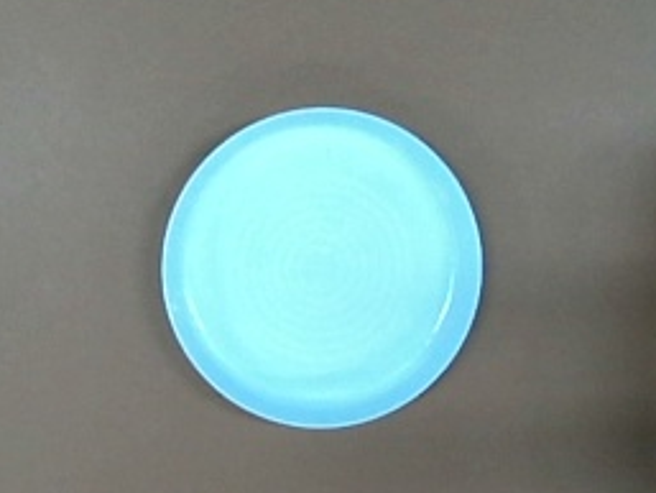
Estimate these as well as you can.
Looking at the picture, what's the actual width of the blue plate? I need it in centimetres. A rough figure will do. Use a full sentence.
Measured across, the blue plate comes to 19cm.
